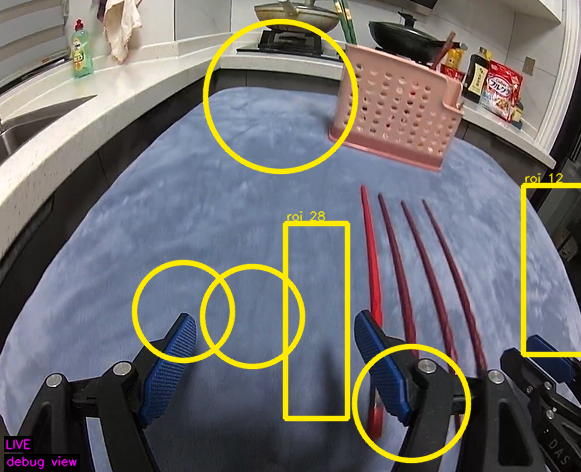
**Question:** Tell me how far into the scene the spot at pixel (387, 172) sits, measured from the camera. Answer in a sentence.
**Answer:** Its depth is about 12.5 inches.

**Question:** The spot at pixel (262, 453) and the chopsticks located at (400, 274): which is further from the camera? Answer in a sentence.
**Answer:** The chopsticks located at (400, 274) are further away.

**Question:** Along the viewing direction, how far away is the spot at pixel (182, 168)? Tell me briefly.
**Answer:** About 10.5 inches from the camera.

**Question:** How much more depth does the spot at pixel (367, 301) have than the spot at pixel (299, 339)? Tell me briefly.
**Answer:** Something like 1.0 inches.

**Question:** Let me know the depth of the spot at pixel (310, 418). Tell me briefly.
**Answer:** Roughly 4.8 inches.

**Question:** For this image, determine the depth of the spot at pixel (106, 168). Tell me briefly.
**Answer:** About 11.9 inches.

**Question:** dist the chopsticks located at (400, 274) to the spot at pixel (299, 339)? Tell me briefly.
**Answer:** Looks like 4.0 inches.

